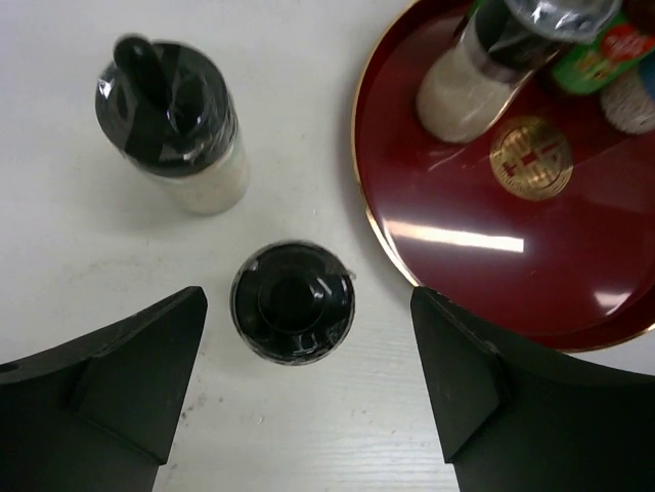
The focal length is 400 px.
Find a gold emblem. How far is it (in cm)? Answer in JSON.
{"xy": [530, 159], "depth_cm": 31.9}
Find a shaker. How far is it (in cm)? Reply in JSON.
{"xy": [165, 105], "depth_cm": 18.1}
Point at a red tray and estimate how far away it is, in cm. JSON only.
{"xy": [526, 222], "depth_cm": 31.1}
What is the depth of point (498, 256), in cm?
30.5
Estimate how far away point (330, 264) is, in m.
0.184
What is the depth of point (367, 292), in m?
0.295
